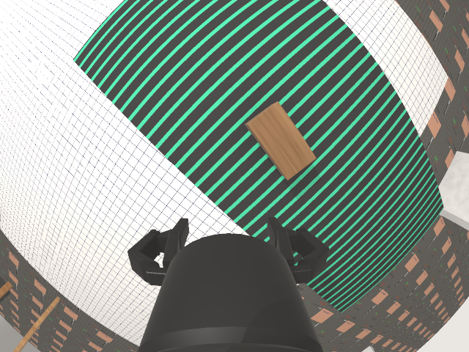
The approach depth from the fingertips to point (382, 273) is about 4.9 cm.
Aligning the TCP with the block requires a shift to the right.
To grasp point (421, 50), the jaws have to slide right.
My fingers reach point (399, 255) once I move 26.8 cm to the right, 9.8 cm down and 4.9 cm forward.
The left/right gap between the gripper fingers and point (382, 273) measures 24.4 cm to the right.
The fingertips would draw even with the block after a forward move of 2.2 cm.
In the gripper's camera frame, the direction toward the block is up.
